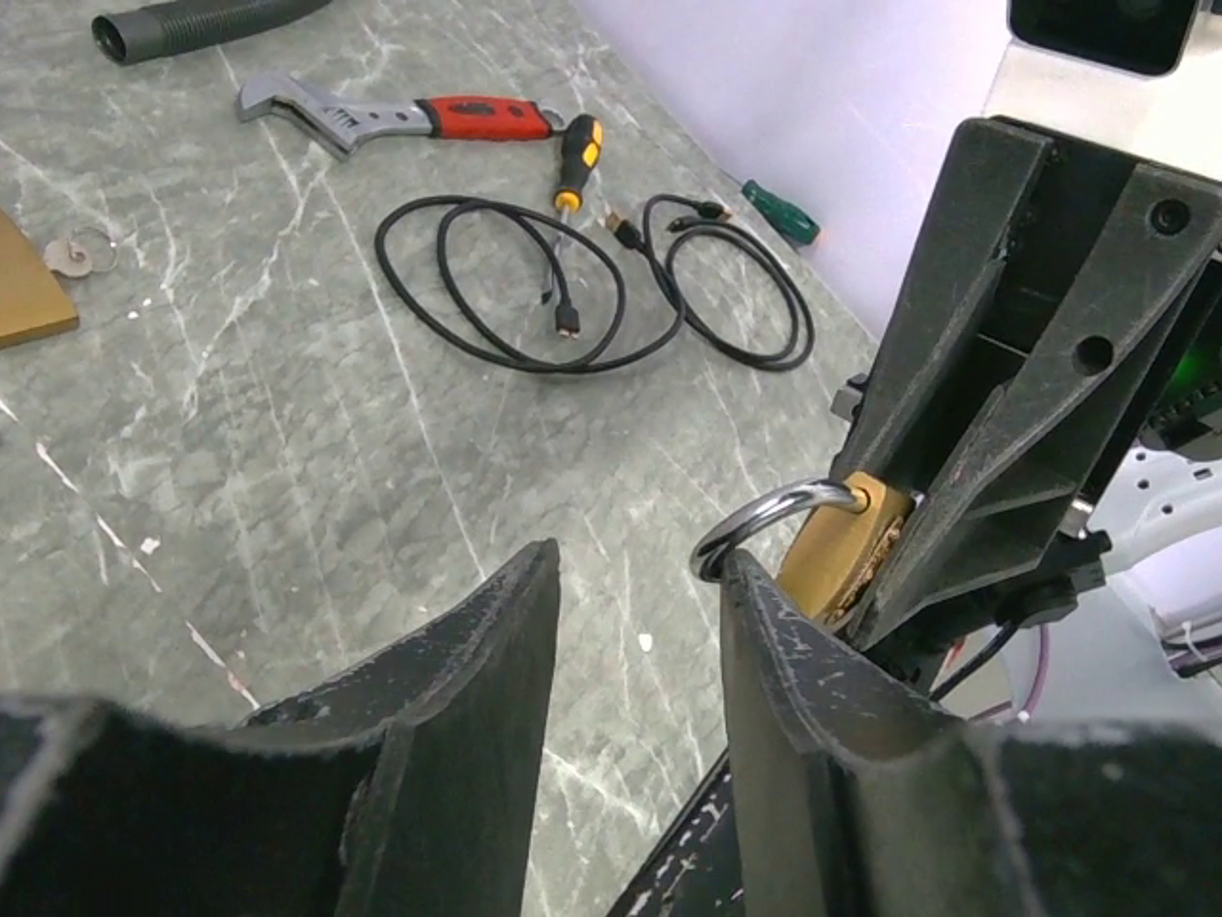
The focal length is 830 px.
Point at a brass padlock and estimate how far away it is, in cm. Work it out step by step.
Location: (841, 545)
Edge pixels: (808, 522), (878, 569)
Span in the image = √((878 − 808)² + (569 − 522)²) = 84 px
Physical span ≈ 1.7 cm
Distance = focal length × physical span / span in the image = 830 × 1.7 / 84 = 16.8 cm
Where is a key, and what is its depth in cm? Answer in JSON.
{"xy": [65, 256], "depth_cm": 38.2}
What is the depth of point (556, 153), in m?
0.642
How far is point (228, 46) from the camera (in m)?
0.514
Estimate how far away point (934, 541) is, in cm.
17.2
